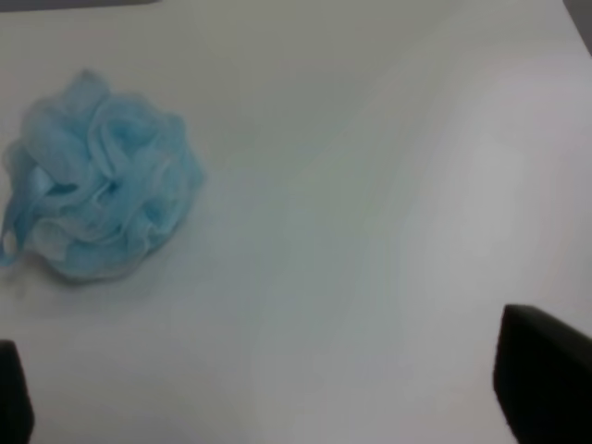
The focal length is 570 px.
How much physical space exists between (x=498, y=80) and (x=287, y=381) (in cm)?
34.6

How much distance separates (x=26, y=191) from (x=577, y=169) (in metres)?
0.413

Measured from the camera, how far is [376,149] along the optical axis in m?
0.488

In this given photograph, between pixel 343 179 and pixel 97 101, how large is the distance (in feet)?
0.654

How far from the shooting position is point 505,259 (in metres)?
0.423

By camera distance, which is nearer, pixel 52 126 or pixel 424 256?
pixel 52 126

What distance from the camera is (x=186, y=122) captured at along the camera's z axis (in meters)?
0.510

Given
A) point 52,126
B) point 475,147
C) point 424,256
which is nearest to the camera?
point 52,126

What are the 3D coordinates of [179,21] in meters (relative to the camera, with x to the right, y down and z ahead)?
(-0.126, -0.219, 0.592)

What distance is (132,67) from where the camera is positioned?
55.2 centimetres

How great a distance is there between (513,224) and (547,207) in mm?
33

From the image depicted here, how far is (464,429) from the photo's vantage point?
1.163ft

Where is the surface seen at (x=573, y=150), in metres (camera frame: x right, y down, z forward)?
(0.229, -0.070, 0.483)

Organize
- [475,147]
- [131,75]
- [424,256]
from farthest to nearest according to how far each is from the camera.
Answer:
[131,75]
[475,147]
[424,256]

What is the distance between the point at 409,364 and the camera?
379mm

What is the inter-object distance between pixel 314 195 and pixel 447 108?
0.155 m

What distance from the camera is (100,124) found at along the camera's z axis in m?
0.352

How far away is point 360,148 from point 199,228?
0.508 feet

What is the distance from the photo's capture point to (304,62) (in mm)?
554

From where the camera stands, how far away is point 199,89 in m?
0.534

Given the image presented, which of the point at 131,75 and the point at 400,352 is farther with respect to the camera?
the point at 131,75

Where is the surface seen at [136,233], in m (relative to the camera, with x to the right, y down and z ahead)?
(-0.107, 0.000, 0.368)
